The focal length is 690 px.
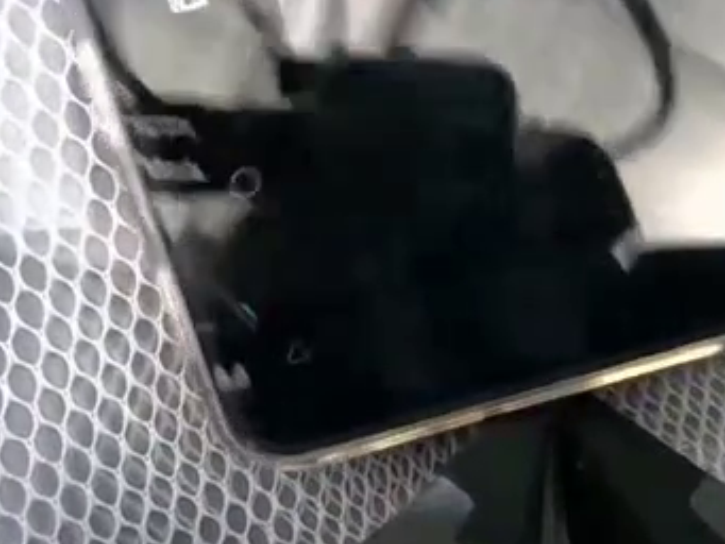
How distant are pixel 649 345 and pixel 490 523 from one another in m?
0.041

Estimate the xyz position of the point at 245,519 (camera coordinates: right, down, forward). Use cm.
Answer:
(-1.6, 3.6, 10.2)

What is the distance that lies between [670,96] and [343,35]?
44 mm

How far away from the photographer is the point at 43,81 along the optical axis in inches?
3.88

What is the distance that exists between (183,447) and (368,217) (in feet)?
0.139

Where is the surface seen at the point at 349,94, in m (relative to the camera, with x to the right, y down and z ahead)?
(-0.001, -0.023, 0.092)

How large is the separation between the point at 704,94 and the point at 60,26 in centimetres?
8.5

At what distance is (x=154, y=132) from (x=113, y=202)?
0.011 metres

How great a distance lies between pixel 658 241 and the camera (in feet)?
0.288

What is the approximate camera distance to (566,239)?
89mm

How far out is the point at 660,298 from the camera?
3.47 inches

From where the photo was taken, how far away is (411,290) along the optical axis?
0.092 meters

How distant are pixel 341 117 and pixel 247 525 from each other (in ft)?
0.193

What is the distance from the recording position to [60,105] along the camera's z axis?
0.098 metres

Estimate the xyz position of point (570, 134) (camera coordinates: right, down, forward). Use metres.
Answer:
(0.028, -0.018, 0.088)

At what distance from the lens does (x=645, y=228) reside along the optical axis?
0.289 feet

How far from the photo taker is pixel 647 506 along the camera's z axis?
0.062 metres

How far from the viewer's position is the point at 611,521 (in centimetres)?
7.1
